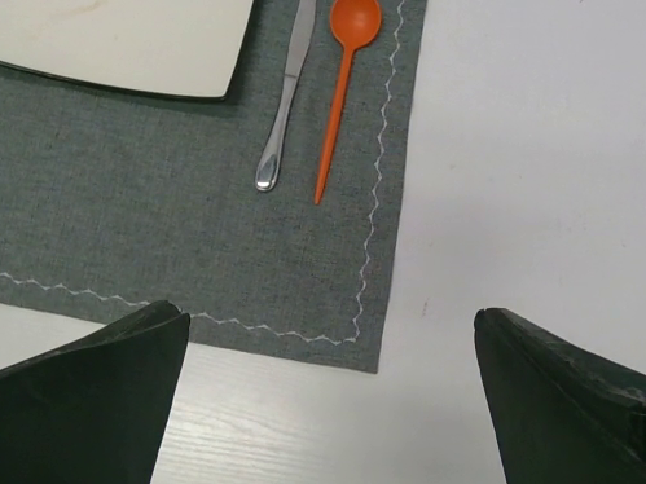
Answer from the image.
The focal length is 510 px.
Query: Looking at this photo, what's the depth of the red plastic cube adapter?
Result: not in the image
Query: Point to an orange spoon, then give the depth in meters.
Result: (343, 75), 0.411 m
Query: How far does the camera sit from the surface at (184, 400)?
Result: about 0.377 m
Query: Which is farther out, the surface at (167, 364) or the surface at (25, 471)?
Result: the surface at (167, 364)
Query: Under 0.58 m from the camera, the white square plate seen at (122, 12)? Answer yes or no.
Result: yes
